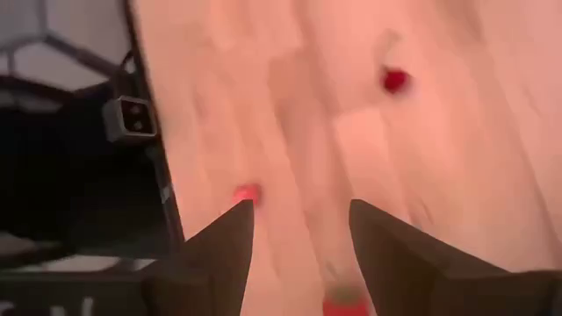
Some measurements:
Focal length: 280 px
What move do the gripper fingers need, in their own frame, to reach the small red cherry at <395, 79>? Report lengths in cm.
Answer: 8.9 cm to the right, 3.5 cm up and 15.3 cm forward to reach the small red cherry at <395, 79>.
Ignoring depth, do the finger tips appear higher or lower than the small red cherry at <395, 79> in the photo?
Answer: The finger tips are lower in the photo.
